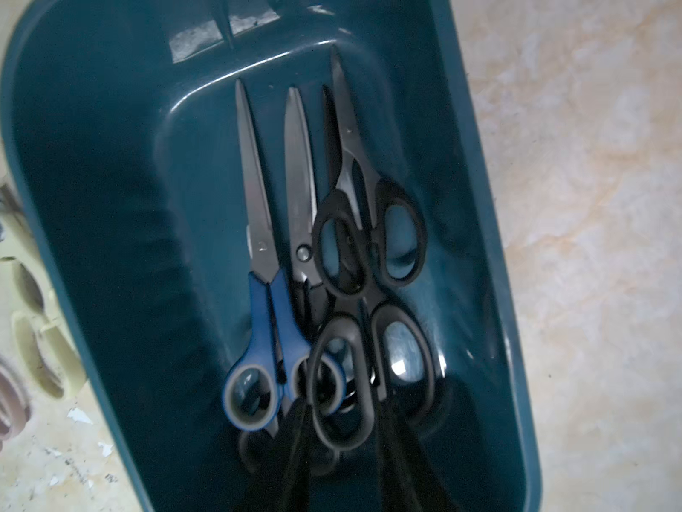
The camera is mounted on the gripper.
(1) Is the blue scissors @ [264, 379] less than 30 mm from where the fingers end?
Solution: No.
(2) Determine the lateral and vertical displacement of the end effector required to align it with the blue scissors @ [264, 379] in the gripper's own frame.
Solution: Left: 35 mm, down: 43 mm.
